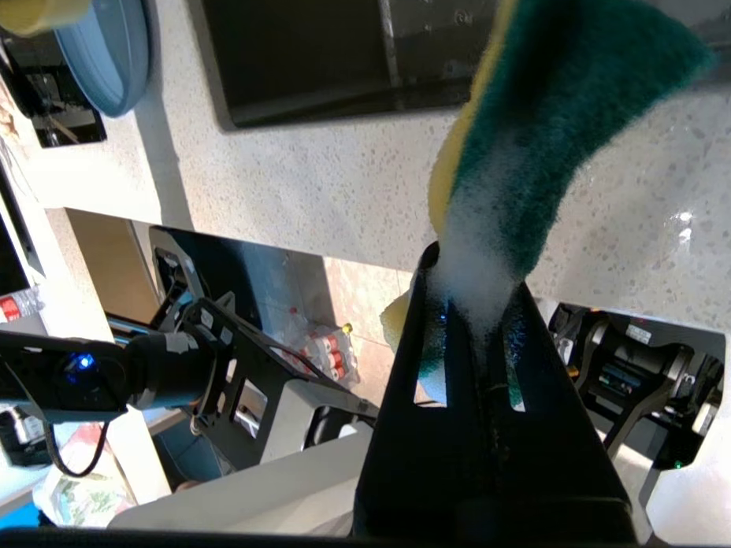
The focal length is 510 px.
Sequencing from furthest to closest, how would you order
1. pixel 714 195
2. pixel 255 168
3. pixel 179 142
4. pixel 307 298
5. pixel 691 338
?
pixel 307 298, pixel 691 338, pixel 179 142, pixel 255 168, pixel 714 195

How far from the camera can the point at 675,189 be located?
20.3 centimetres

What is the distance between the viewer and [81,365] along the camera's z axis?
537 mm

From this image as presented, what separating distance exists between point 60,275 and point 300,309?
3.631ft

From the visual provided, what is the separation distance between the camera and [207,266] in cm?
236.6

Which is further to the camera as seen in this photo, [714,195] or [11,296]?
[11,296]

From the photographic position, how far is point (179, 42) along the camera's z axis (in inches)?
18.03

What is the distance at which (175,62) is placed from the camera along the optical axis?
1.557ft

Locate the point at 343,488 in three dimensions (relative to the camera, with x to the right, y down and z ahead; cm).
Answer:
(-1.6, 16.5, 39.5)

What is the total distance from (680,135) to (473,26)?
318mm

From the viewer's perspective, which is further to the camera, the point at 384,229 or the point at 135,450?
the point at 135,450

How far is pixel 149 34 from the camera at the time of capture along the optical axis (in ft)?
1.595

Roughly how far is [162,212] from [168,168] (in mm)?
71

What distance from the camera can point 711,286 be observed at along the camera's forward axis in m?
0.205

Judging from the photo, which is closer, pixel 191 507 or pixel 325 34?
pixel 191 507

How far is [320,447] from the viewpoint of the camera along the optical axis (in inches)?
17.10

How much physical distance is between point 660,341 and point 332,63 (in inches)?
29.42

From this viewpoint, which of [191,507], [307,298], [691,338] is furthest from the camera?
[307,298]

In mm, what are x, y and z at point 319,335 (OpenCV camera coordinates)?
(-186, 256, 2183)

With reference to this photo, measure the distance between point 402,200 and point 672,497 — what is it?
102.0cm

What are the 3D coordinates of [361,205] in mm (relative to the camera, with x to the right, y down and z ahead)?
(-2, -47, 355)

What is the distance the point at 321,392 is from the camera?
1.781ft

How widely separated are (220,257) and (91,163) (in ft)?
5.644
